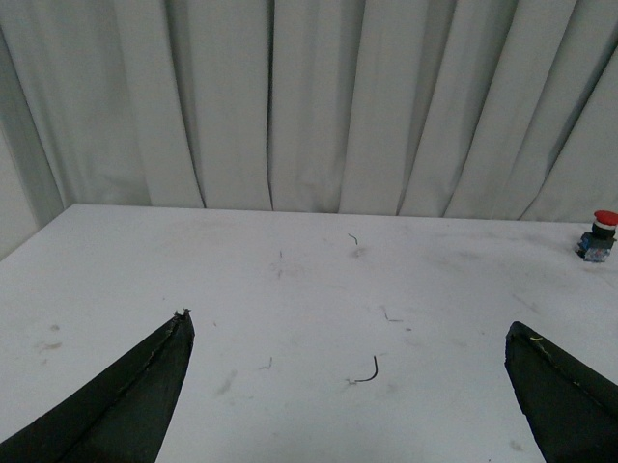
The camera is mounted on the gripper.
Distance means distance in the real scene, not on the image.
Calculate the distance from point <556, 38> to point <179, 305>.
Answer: 59.9 cm
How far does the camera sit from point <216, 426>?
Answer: 34.2 cm
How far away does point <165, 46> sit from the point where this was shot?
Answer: 52.5 cm
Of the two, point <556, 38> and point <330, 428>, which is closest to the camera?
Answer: point <330, 428>
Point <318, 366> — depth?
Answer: 40.6 cm
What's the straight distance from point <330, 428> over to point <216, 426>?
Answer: 10.2 cm
